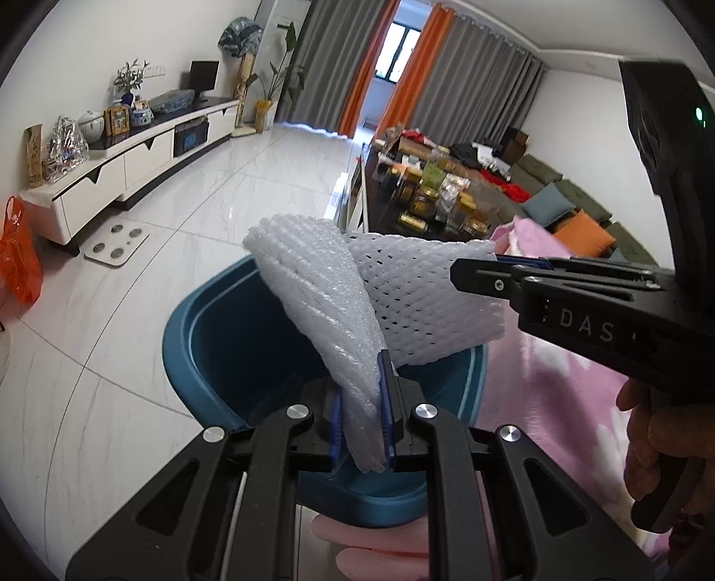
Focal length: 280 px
(1) What distance separates the white tiled floor located at (147,286) from the camera? Measure in m.
Solution: 0.83
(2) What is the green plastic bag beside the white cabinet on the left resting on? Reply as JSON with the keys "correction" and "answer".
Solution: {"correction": "The plastic bag beside the white cabinet is orange-red, not green.", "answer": "It appears to hang against the end of the cabinet, just above or touching the floor."}
(3) Compare the depth of the spot at (292,206) and the spot at (133,254); which is closer to the camera?
Solution: spot at (133,254)
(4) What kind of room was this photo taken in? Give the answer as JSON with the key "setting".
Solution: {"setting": "living room"}
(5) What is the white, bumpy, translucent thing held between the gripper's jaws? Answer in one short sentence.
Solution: It is a piece of bubble wrap or similar padded plastic packaging.
(6) Length of the straight line joining the spot at (544,163) and the spot at (133,254)? Measure in m.
Solution: 3.76
(7) If you measured straight from the spot at (338,70) to the white tiled floor located at (147,286) with a ruler, what would you get? Measure in m.
Solution: 3.35
